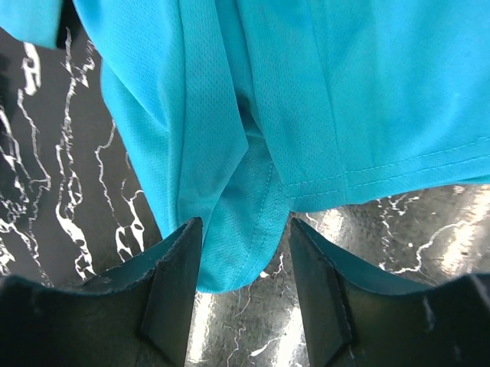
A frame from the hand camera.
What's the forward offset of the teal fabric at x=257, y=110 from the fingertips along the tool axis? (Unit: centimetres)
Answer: ~3.5 centimetres.
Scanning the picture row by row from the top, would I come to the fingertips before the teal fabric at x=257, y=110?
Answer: No.
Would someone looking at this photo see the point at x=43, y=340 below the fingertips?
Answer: Yes.
